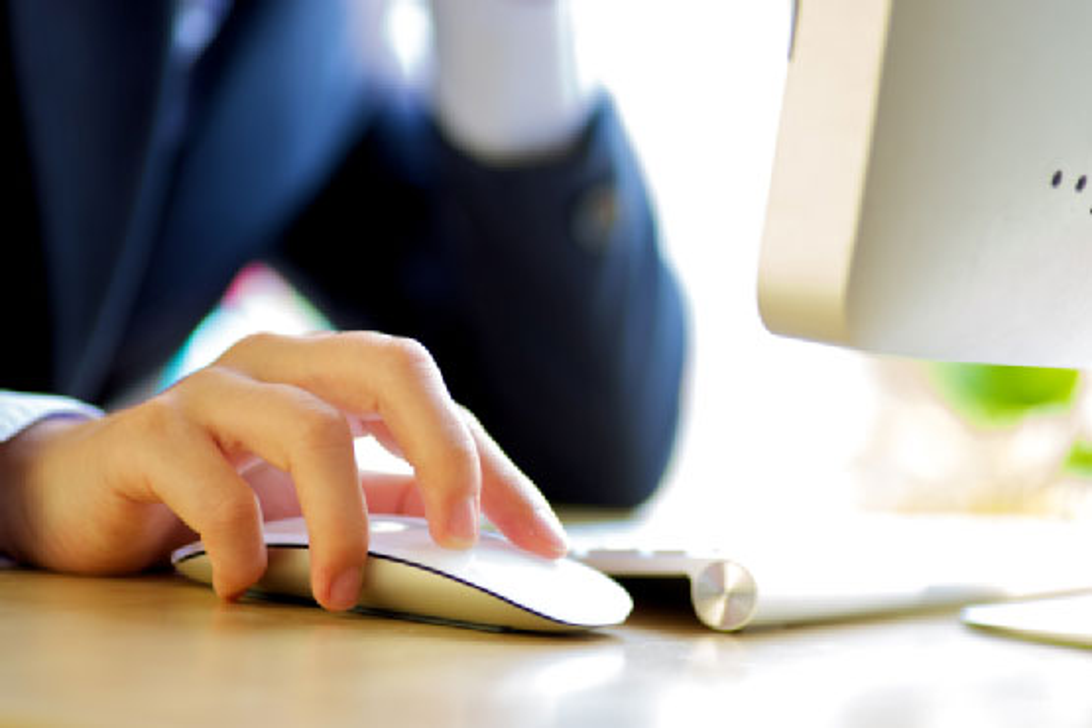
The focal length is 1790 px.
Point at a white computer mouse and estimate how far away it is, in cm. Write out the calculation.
Pixel: (443, 579)
Edge pixels: (176, 551), (632, 603)
Size in pixels = √((632 − 176)² + (603 − 551)²) = 459 px
True size ≈ 10.8 cm
Depth = focal length × true size / size in pixels = 1790 × 10.8 / 459 = 42.1 cm
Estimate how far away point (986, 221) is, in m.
0.445
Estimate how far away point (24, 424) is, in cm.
54.1
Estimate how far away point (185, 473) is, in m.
0.441
